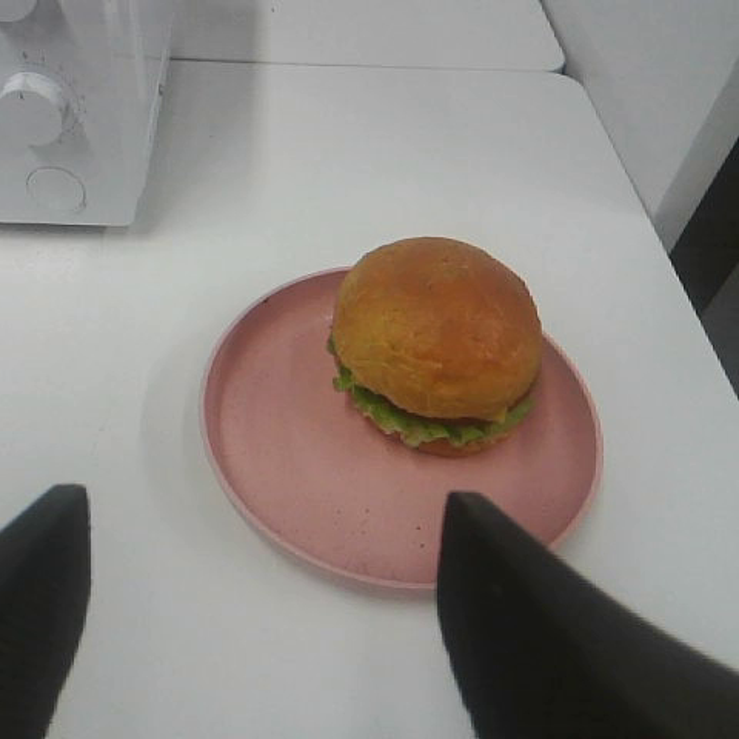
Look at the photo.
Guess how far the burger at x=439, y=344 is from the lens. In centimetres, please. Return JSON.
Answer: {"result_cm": 35.3}
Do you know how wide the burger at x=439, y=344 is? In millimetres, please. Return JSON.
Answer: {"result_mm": 100}
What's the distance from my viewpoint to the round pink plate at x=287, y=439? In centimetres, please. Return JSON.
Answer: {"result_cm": 40.5}
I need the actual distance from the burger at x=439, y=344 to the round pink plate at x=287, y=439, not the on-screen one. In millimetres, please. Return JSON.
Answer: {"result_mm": 100}
